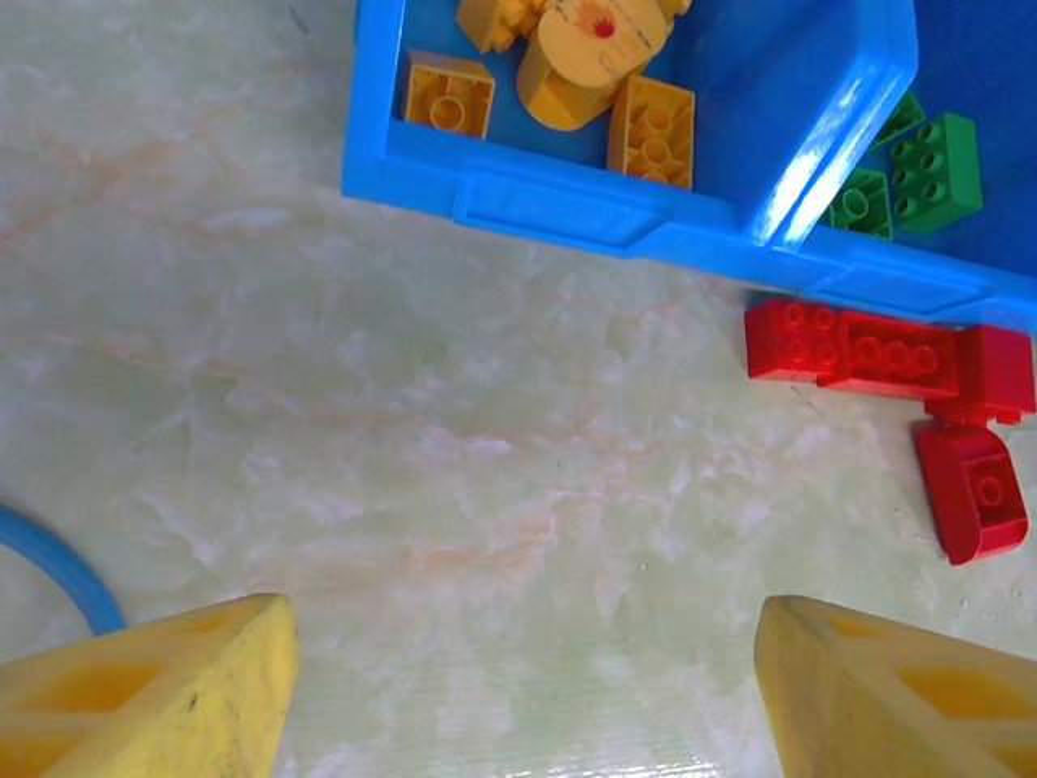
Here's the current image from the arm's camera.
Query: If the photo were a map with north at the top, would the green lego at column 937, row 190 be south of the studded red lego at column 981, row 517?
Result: No
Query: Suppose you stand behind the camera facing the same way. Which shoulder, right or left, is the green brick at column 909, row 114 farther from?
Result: Left
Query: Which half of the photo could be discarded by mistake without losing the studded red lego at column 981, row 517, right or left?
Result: Left
